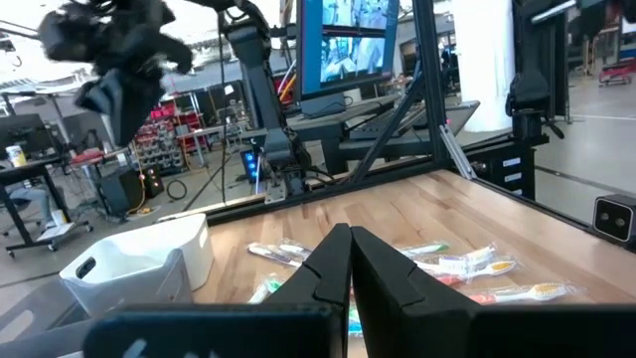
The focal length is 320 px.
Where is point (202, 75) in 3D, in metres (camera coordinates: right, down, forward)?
(-1.536, -1.382, 4.139)

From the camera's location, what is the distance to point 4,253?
125.10 inches

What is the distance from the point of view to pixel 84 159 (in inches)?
132.98

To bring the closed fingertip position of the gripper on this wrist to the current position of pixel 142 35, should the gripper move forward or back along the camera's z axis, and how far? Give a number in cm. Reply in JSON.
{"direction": "forward", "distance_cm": 22.9}

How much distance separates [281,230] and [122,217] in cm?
338.0

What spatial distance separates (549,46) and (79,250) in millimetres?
3541

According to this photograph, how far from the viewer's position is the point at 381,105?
1.178 meters

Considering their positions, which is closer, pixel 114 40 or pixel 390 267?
pixel 390 267

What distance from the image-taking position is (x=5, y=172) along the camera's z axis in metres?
2.731

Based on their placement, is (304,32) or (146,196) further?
(146,196)

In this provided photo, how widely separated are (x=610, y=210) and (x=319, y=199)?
511 mm

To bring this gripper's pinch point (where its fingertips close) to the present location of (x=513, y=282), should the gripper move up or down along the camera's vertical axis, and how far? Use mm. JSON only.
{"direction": "down", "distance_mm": 91}

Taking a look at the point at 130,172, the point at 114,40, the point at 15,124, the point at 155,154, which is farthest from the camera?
the point at 155,154

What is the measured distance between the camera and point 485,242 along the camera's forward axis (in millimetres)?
433

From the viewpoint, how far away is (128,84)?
1.140ft

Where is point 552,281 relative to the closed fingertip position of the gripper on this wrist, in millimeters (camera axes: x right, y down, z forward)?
(235, 87, 227)

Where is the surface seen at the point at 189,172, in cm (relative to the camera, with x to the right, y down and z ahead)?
(-178.6, -12.7, 435.1)

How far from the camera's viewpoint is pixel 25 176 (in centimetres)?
289.8

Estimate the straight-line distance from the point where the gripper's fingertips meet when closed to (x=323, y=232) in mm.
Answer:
479

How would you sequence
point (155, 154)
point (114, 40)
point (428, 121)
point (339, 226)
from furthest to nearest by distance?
1. point (155, 154)
2. point (428, 121)
3. point (114, 40)
4. point (339, 226)

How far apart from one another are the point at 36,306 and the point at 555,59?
1119 mm

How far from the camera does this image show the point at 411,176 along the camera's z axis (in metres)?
0.754

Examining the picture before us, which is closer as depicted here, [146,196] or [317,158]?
[317,158]

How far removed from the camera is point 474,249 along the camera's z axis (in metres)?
0.423

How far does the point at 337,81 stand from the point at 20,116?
3.336 m

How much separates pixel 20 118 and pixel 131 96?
142.15 inches

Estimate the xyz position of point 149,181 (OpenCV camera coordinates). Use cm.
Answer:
(-196.2, -0.5, 365.9)
